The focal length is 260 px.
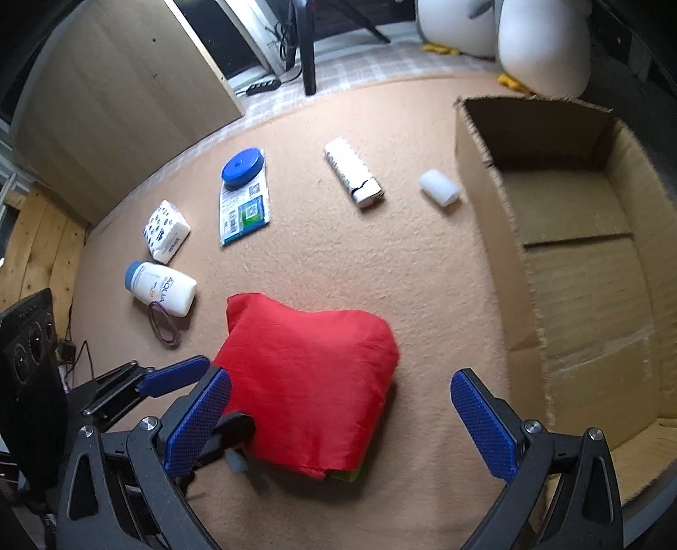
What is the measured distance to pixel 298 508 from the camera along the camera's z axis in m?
0.151

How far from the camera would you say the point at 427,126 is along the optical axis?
0.202 m

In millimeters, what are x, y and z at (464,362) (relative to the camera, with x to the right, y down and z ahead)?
(79, 44, 148)

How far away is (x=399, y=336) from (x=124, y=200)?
0.630m

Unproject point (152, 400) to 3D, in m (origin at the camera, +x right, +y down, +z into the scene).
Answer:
(-0.216, 0.124, 0.226)

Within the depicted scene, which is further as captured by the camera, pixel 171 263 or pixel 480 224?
pixel 171 263

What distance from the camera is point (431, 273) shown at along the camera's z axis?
0.556 feet

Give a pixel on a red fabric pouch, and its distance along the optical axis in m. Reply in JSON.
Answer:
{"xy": [309, 381], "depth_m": 0.132}

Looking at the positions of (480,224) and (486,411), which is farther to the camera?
(480,224)

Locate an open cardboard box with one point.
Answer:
(584,262)

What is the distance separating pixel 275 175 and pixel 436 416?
256 millimetres

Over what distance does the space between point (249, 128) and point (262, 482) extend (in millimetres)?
408

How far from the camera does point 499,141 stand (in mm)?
148

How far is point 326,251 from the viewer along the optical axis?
200mm

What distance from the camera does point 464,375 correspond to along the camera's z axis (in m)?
0.097

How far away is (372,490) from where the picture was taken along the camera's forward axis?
0.142 metres

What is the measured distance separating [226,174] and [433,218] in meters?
0.215

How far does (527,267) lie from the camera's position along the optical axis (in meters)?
0.091

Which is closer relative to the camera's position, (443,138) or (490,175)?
(490,175)
